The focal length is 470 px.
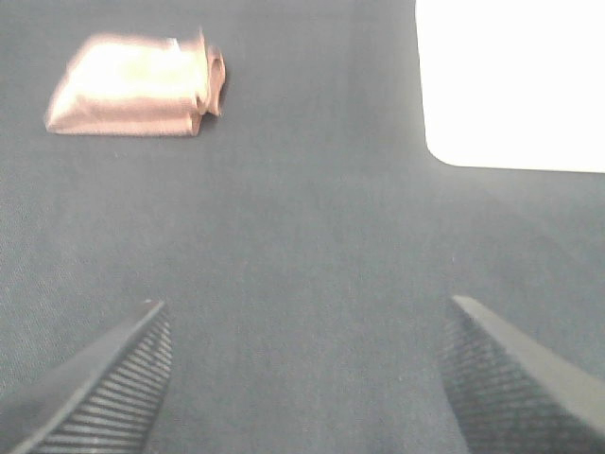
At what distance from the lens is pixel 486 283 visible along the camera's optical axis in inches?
15.17

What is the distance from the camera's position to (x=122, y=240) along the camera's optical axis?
1.395 feet

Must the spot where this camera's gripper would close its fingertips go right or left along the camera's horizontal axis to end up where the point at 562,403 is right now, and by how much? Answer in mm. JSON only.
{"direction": "right", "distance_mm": 39}

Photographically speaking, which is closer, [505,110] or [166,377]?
[166,377]

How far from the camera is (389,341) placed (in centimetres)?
35.9

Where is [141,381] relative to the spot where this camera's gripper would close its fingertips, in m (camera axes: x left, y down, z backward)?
(0.034, 0.005, 0.020)

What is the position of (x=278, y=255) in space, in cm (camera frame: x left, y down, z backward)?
(2.1, 3.9, -40.9)

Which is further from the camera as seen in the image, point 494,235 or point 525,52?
point 525,52

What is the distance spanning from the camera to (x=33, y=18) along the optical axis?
64.5 cm

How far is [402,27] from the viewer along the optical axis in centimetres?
59.8

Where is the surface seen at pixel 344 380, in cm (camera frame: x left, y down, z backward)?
(-3.0, 12.3, -34.4)

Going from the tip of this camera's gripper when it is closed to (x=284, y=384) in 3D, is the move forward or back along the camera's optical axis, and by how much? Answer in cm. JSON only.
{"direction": "forward", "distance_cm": 22.3}

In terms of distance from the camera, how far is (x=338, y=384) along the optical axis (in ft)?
1.123

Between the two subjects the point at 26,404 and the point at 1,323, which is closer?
the point at 26,404

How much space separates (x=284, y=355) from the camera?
0.357m

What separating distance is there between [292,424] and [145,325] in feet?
0.848

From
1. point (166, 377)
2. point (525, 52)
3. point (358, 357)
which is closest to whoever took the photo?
point (166, 377)

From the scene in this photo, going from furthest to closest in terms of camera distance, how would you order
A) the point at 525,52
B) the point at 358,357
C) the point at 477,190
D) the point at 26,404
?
the point at 525,52, the point at 477,190, the point at 358,357, the point at 26,404

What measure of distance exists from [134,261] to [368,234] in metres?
0.205

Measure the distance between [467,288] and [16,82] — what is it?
548mm

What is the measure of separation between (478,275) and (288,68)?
32.3 cm

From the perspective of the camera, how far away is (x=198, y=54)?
0.538 m

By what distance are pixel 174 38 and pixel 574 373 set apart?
24.29 inches

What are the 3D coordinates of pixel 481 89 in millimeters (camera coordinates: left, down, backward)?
(-189, -128, -504)

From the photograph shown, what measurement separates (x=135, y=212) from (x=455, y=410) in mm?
386

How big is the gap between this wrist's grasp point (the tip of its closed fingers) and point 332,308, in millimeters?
262

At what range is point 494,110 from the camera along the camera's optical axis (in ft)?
1.591
